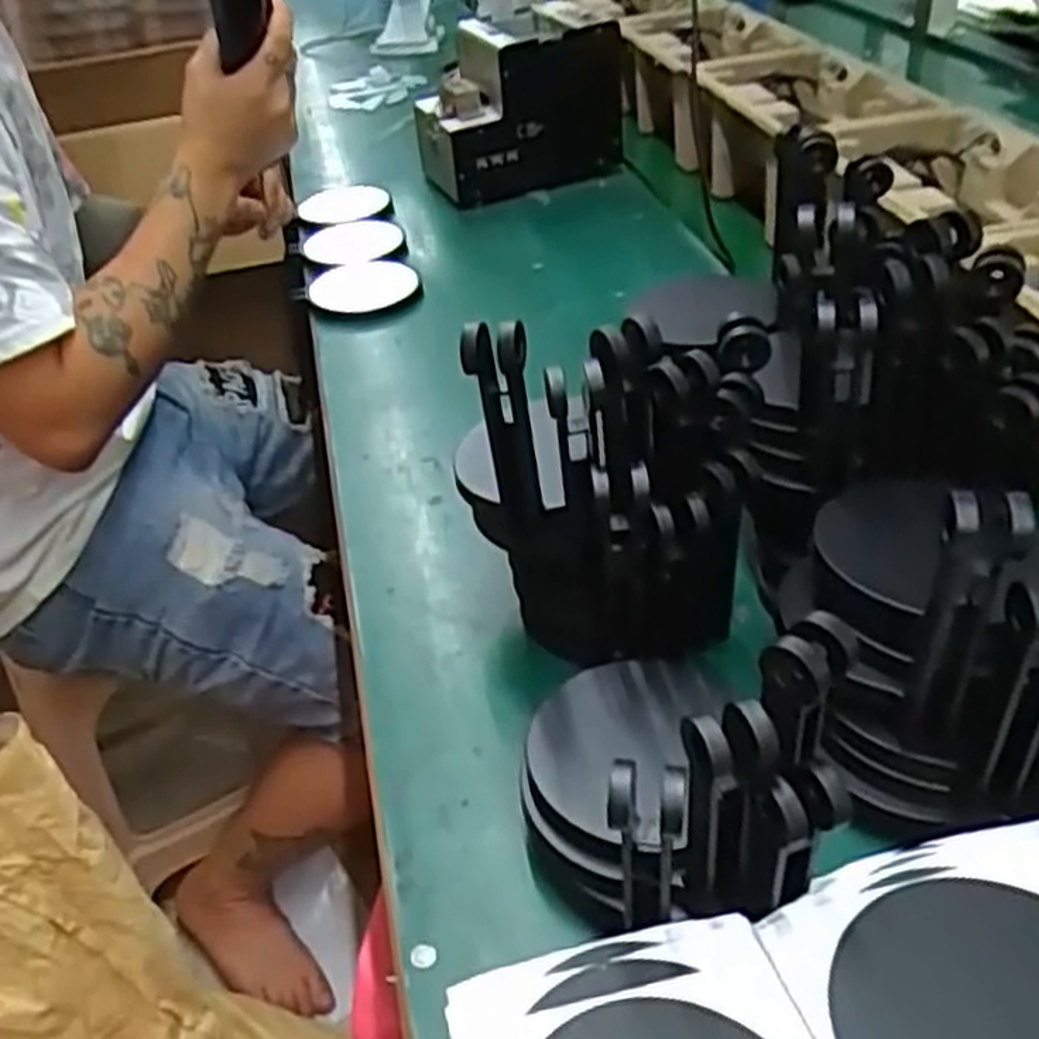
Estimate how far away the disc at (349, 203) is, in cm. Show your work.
Edge pixels: (296, 213), (390, 196)
Actual size ≈ 10.1 cm
Size in pixels = √((390 - 296)² + (213 - 196)²) = 96 px
Focal length ≈ 1010 px
Distance from the camera = focal length · actual size / size in pixels = 1010 · 10.1 / 96 = 106.3 cm
